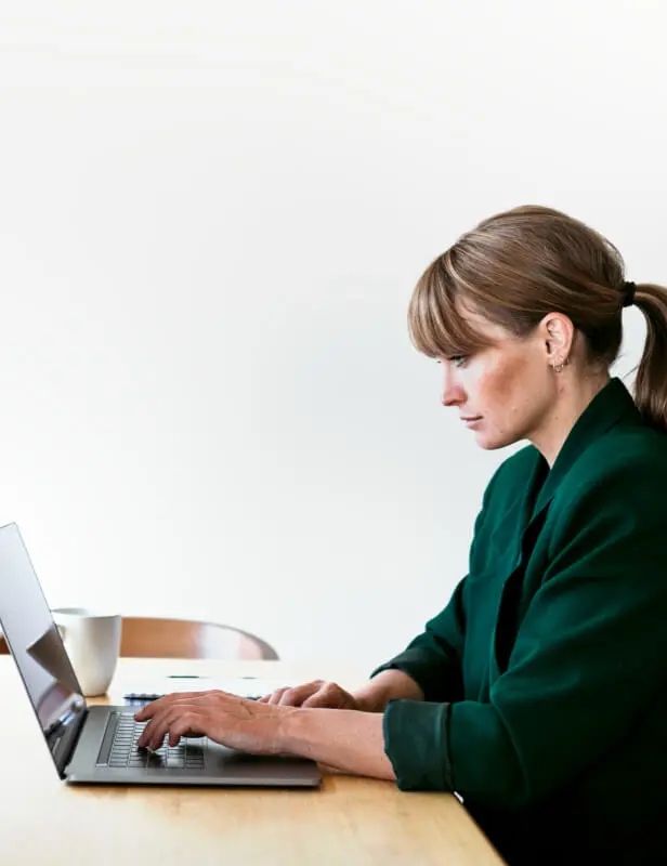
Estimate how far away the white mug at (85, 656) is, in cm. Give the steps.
Opposite edges: (87, 610), (87, 697)
Actual size ≈ 12.3 cm
Size in pixels = 697 - 610 = 87 px
Focal length ≈ 1060 px
Depth = focal length * actual size / size in pixels = 1060 * 12.3 / 87 = 149.9 cm
